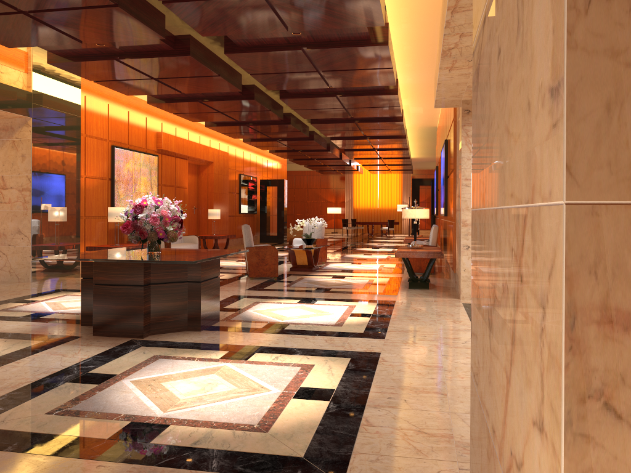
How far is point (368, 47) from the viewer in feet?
22.7

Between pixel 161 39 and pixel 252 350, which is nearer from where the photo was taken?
pixel 252 350

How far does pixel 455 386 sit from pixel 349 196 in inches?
1133

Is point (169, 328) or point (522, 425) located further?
point (169, 328)

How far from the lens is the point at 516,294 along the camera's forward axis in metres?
1.06

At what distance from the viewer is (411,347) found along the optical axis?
4.82m

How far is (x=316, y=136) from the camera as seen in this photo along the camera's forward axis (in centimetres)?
1619

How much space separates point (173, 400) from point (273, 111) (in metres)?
8.75

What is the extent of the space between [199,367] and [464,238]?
4501mm

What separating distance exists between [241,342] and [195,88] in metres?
5.63

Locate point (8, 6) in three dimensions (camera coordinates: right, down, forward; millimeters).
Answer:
(-3153, -2138, 5605)

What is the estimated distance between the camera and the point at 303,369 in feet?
13.4

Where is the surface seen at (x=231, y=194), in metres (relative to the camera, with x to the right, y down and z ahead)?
(-2.90, -0.70, 18.81)

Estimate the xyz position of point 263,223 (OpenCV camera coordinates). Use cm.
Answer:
(-205, 34, 2154)

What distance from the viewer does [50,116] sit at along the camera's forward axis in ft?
31.3

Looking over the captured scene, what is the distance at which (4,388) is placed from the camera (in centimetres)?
362

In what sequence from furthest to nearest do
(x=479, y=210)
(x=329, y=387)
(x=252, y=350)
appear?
1. (x=252, y=350)
2. (x=329, y=387)
3. (x=479, y=210)

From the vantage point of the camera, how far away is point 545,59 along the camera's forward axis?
0.83m

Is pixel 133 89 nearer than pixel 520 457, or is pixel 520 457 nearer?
pixel 520 457

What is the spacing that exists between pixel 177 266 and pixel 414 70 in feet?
25.6

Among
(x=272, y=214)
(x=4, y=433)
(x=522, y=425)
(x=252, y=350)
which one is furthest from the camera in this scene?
(x=272, y=214)

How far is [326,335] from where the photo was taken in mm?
5263

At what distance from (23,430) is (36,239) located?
7.03 m
